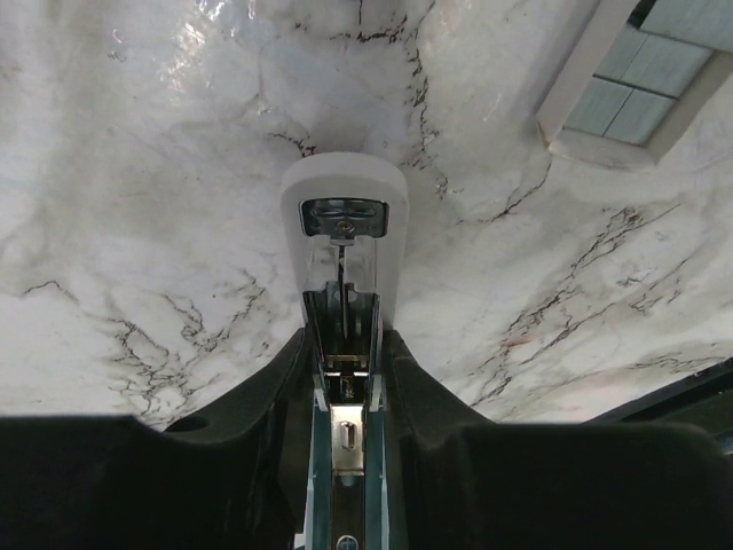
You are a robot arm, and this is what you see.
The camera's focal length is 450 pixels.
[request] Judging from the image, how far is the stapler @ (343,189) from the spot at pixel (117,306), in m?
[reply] 0.106 m
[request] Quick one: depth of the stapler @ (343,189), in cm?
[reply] That's 10.3 cm.
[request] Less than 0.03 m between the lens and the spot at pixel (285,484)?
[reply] no
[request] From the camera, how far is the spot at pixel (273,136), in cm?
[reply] Its depth is about 11.4 cm.
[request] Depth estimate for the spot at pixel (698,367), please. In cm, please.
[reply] Approximately 20.3 cm.
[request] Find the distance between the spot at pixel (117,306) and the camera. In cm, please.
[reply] That's 15.9 cm.
